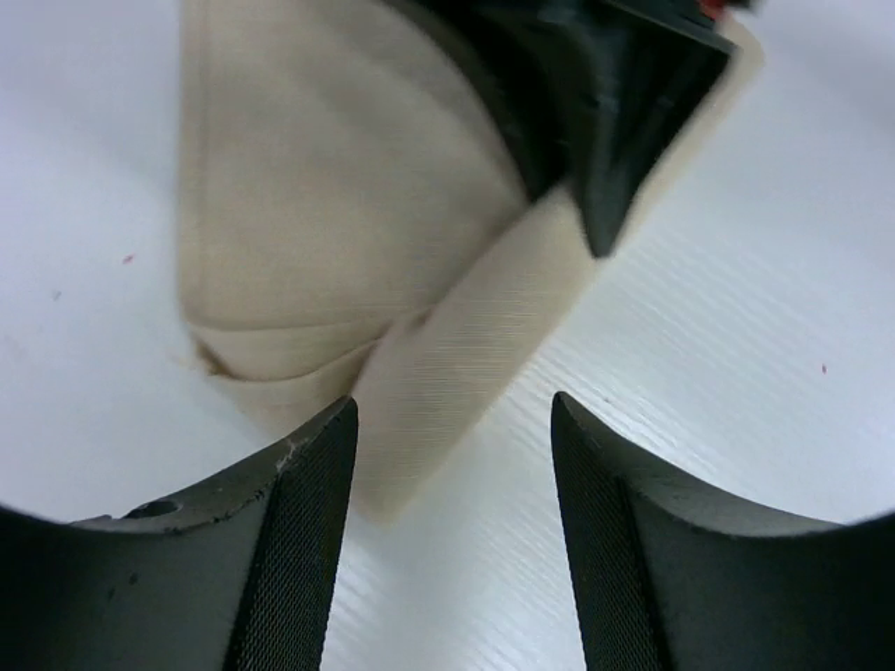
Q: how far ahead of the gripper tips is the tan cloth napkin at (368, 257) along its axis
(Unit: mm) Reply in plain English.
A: The fingertips would come level with the tan cloth napkin after a forward move of 87 millimeters.
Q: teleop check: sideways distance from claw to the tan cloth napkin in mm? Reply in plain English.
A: The lateral move that lines the hand up with the tan cloth napkin is 33 millimeters left.
